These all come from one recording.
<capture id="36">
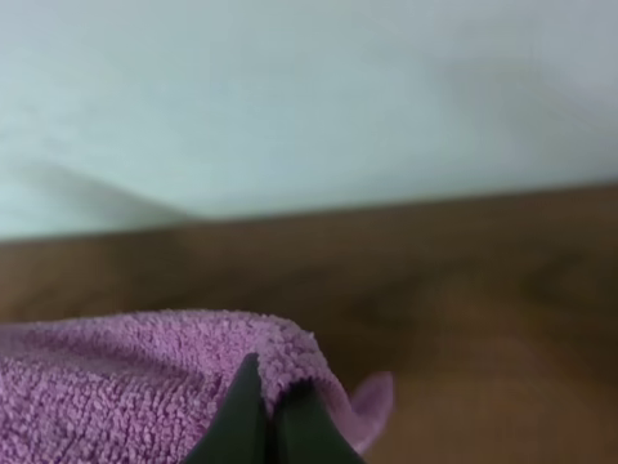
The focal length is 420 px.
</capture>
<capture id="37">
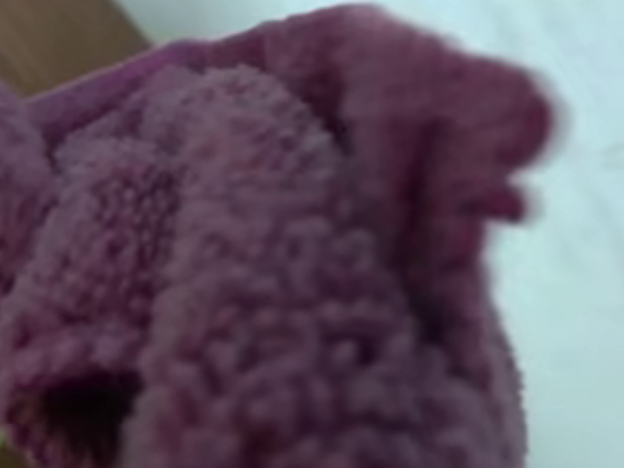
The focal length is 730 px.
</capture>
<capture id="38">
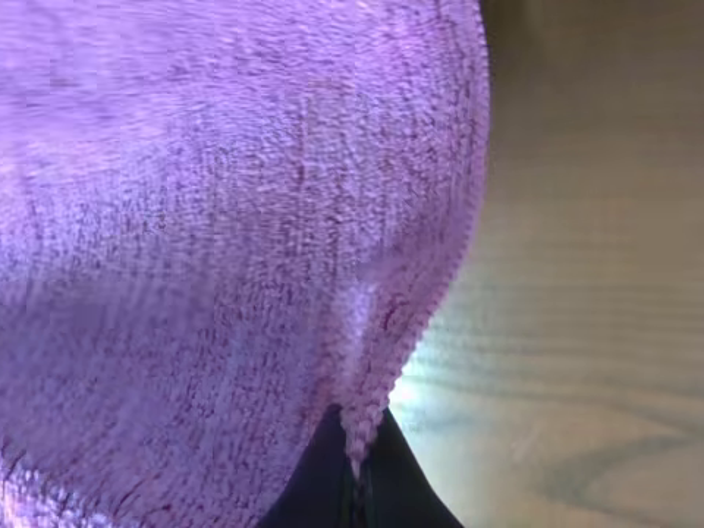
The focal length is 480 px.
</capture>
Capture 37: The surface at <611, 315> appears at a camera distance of 39.5 centimetres.
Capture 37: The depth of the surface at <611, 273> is 37.6 centimetres.
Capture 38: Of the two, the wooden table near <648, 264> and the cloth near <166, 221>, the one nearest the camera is the wooden table.
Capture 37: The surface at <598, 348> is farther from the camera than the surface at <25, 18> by 8.7 centimetres.
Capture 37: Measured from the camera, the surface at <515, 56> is 32.6 centimetres away.
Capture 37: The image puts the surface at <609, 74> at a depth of 31.2 centimetres.
